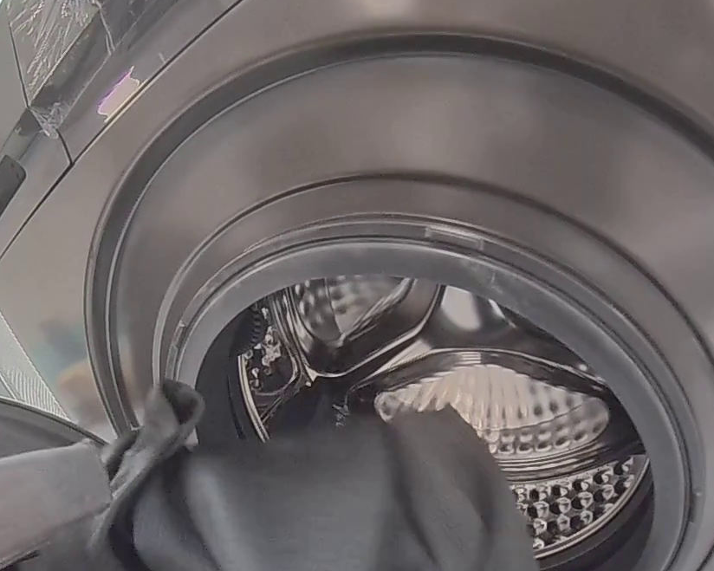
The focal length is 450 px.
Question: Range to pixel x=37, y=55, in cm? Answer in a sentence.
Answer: Pixel x=37, y=55 lies at roughly 19.6 centimetres from the camera.

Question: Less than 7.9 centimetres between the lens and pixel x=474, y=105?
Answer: no

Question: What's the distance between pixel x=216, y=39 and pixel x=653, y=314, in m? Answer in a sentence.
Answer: As the crow flies, pixel x=216, y=39 to pixel x=653, y=314 is 0.198 metres.

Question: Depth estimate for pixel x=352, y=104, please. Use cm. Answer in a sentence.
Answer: The depth of pixel x=352, y=104 is 16.8 centimetres.

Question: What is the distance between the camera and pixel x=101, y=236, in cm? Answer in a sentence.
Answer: Seen from the camera, pixel x=101, y=236 lies at a depth of 23.8 centimetres.

